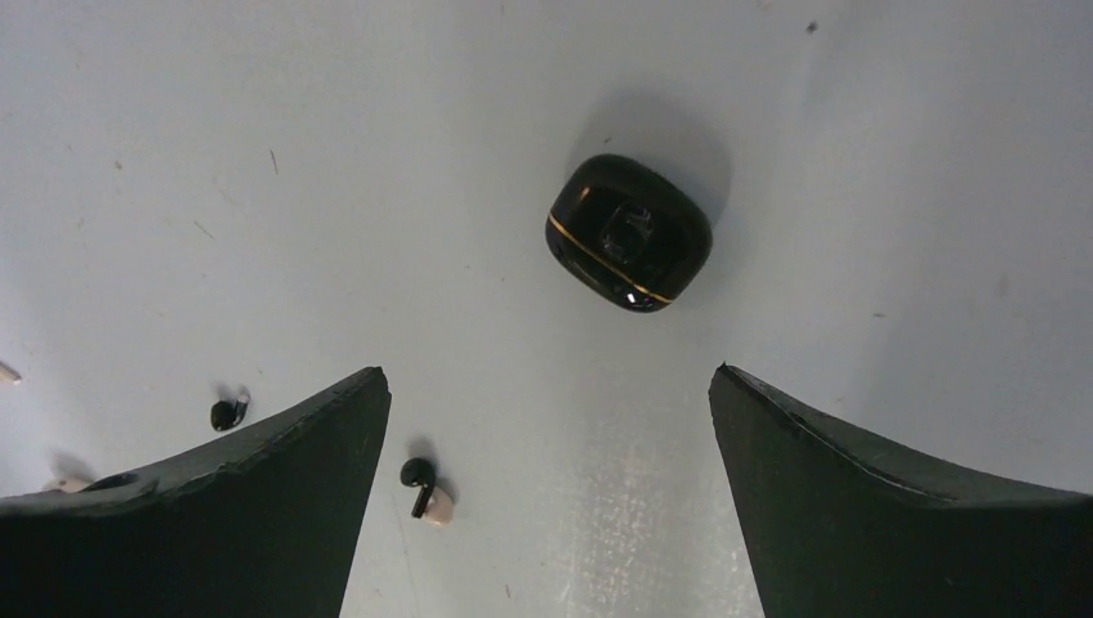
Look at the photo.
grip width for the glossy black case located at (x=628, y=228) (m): 0.05
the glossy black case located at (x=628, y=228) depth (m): 0.18
